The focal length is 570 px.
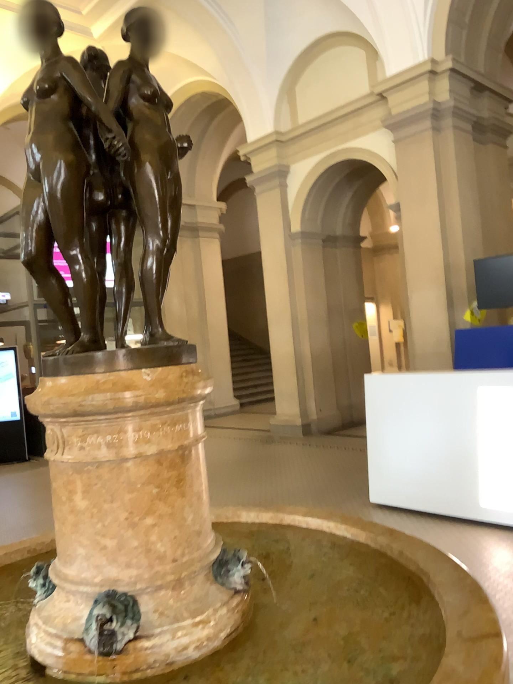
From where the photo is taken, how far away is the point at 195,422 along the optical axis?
1620 mm

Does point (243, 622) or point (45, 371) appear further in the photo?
point (243, 622)

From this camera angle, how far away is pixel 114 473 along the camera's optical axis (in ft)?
4.88

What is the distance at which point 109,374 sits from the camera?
1465mm

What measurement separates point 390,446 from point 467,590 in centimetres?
324

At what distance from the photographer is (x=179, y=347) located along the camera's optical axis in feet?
5.20

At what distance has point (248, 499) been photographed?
4812 millimetres

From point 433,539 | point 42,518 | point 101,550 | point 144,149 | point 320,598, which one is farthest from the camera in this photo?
point 433,539

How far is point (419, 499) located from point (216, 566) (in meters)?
3.37

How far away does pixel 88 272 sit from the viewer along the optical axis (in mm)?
1583

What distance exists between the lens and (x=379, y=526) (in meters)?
2.20

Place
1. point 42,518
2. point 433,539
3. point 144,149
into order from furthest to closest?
1. point 433,539
2. point 42,518
3. point 144,149

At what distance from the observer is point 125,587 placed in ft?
4.86

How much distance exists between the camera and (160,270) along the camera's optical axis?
66.3 inches

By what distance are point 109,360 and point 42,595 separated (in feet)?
2.41

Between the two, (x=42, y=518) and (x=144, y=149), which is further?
(x=42, y=518)

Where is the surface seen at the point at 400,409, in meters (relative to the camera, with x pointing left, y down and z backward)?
(-1.18, 0.57, -4.70)

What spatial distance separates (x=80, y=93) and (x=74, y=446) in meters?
0.95

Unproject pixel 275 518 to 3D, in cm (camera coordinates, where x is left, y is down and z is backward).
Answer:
(-8, 76, -244)

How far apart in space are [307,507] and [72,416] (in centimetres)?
137

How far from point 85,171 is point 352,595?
5.08ft

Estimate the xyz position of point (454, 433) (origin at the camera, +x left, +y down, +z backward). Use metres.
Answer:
(-1.51, 0.71, -4.38)

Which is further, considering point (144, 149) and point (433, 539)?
point (433, 539)
